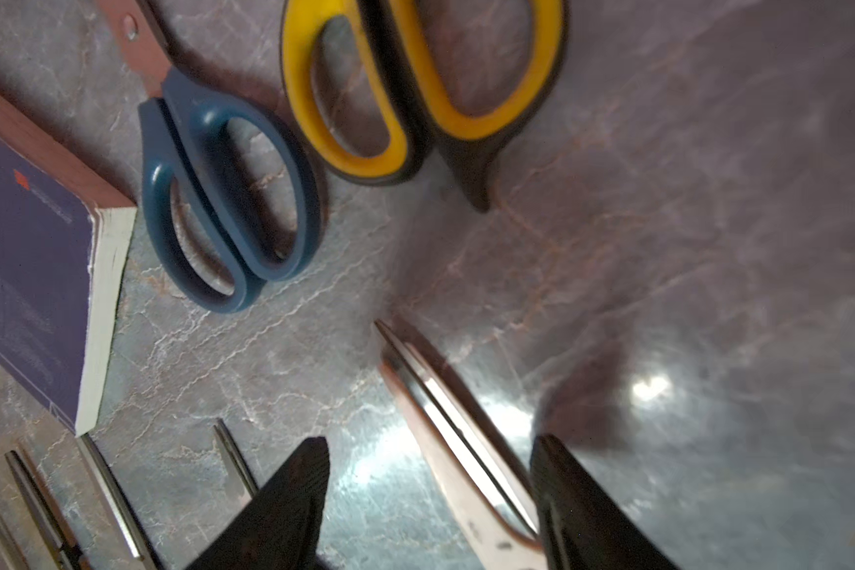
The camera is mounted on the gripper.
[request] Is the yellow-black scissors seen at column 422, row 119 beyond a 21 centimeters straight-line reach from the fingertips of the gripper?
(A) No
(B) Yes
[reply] A
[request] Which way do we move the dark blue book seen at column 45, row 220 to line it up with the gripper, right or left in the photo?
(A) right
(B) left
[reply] A
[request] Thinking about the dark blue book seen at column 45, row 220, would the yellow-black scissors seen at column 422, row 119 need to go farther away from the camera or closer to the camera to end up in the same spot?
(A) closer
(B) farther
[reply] B
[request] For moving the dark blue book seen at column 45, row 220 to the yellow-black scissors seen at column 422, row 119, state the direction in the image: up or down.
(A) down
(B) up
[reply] B
